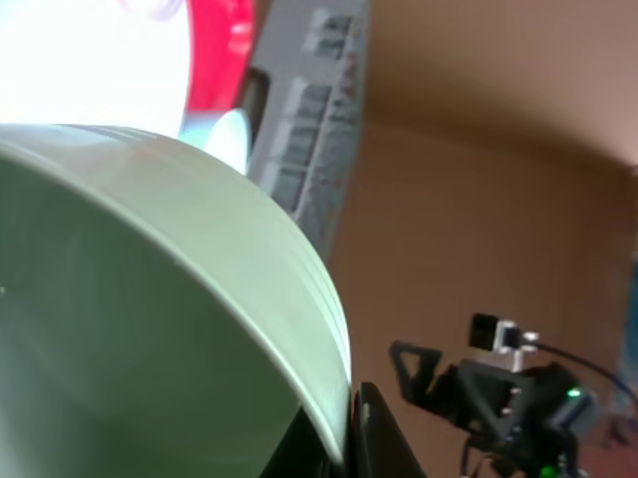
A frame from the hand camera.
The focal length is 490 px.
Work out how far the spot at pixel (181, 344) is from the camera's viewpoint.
about 13.9 cm
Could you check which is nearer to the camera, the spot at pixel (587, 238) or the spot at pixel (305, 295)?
the spot at pixel (305, 295)
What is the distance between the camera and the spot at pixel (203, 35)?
about 41.3 cm
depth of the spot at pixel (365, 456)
about 6.4 cm
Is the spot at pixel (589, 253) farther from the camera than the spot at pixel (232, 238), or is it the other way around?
the spot at pixel (589, 253)
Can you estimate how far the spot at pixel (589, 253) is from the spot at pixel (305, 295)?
about 116.9 cm
